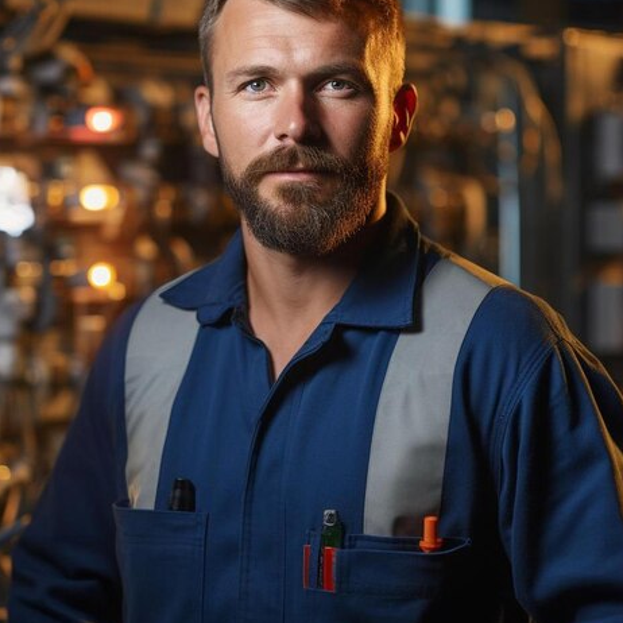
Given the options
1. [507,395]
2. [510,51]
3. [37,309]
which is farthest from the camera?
[510,51]

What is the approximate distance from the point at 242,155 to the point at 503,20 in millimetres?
6512

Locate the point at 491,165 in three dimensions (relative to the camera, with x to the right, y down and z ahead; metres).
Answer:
(0.45, -0.37, 2.98)

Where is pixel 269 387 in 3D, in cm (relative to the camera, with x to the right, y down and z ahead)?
(-5, 9, 137)

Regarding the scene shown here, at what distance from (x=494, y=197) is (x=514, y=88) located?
289 millimetres

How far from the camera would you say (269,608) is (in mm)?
1315

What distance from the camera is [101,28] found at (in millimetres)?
2423

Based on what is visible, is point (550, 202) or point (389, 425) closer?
point (389, 425)

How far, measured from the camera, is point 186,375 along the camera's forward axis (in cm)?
143

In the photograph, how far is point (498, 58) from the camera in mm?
2933

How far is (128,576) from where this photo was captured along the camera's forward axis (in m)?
1.41

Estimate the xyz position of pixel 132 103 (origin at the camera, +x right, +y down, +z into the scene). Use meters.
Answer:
(-0.35, -0.41, 2.35)

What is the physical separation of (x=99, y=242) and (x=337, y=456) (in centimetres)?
113

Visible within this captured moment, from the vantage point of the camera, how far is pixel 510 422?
1248 millimetres

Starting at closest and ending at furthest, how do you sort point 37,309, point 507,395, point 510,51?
point 507,395
point 37,309
point 510,51

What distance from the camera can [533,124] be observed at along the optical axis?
293 centimetres

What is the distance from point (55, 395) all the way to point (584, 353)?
1.23 metres

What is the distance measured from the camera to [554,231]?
3019 millimetres

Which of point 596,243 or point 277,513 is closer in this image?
point 277,513

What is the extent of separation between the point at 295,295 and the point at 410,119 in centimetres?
26

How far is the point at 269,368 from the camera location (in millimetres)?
1380

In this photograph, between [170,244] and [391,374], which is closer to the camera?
[391,374]

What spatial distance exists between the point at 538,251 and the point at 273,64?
182 centimetres
